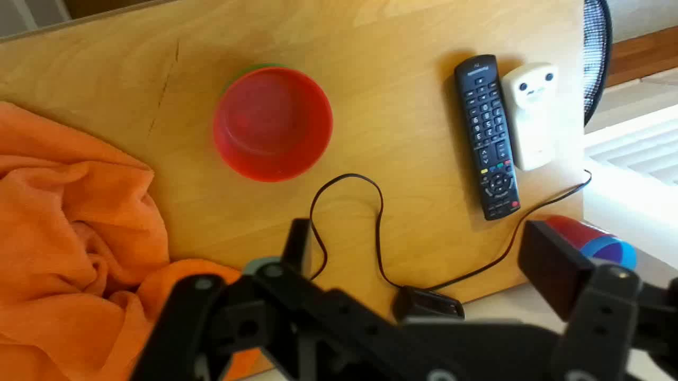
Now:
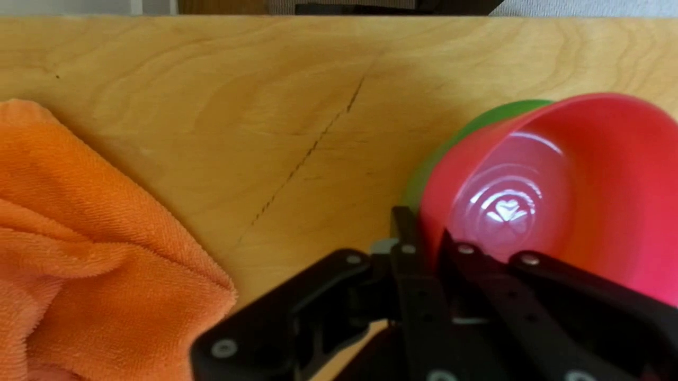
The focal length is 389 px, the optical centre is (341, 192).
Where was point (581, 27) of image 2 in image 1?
out of view
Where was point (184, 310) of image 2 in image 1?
[128, 184]
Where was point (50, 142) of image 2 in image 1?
[22, 120]
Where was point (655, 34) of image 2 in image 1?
out of view
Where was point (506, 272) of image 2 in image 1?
on the gripper
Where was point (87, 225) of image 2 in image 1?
[61, 157]
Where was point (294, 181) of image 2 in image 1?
[162, 107]
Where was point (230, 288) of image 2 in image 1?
[148, 169]
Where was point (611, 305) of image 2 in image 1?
on the gripper
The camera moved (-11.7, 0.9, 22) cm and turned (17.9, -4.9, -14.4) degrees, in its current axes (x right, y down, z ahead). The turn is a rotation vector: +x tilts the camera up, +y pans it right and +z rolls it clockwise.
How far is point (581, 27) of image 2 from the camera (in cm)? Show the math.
In image 1: out of view, so can't triangulate
Depth ≈ 23.0 cm
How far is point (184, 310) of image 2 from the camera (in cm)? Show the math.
In image 1: (128, 184)
Lens distortion: small
With the camera's turn undone = (128, 184) rotated by (-17.9, 4.9, 14.4) degrees = (159, 256)
Parallax in y = 256 - 310 = -54 px
Pixels from centre = 256 - 192 = 64 px
Depth = (focal length · move down - pixels from centre · move ahead) / parallax = (389 · 0.9 - 64 · 22) / (-54) = (350.1 - 1408) / (-54) = -1057.9 / (-54) = 19.6 cm
